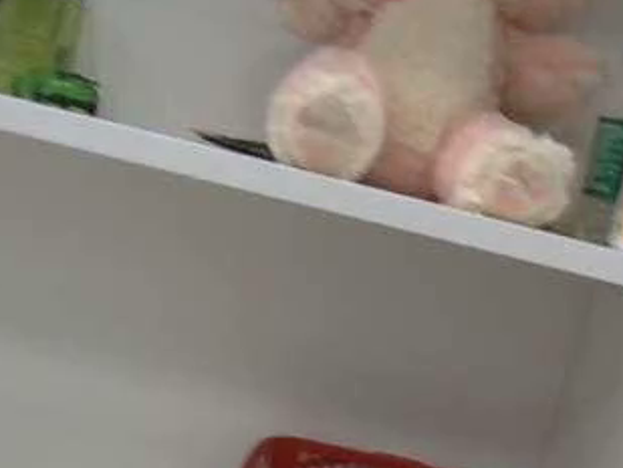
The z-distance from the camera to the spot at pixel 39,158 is 69.1 cm.
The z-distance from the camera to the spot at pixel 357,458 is 68.2 cm.
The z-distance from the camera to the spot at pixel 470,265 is 67.1 cm.
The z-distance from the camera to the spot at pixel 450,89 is 54.0 cm.
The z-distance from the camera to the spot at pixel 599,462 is 54.3 cm.
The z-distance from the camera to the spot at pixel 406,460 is 68.3 cm.
